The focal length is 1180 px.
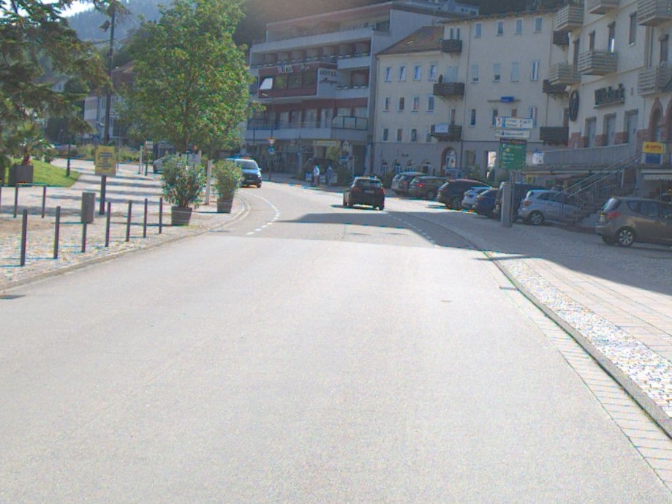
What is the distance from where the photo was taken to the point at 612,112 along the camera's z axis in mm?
61488

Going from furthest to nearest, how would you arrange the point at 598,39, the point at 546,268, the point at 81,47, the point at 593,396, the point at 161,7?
the point at 598,39 > the point at 161,7 > the point at 81,47 > the point at 546,268 > the point at 593,396

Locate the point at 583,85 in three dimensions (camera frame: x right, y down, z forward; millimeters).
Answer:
(14464, -9276, 67938)

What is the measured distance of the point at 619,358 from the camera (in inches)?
445

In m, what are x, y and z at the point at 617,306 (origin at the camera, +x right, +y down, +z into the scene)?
(4.19, 0.79, 17.34)

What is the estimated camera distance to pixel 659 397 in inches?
363

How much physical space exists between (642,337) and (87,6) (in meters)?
18.7

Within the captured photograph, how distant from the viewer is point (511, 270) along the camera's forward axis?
2504 cm

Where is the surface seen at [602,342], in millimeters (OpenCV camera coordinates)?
(2911, 950, 12721)

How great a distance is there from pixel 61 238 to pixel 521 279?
10.1 meters

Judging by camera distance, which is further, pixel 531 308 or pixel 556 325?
pixel 531 308

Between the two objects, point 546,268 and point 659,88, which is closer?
point 546,268

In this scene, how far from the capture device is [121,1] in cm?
2992

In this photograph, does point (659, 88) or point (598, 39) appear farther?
point (598, 39)

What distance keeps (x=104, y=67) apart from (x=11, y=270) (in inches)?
475

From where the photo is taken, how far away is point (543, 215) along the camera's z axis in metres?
51.7

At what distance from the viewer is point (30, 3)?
2928cm

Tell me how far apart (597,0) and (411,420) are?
56.2m

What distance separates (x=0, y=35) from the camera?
27.1m

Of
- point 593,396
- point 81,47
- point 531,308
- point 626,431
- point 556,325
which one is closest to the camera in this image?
point 626,431

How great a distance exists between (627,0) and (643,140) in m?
7.52

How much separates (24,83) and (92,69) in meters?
2.10

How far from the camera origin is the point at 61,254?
74.4 feet
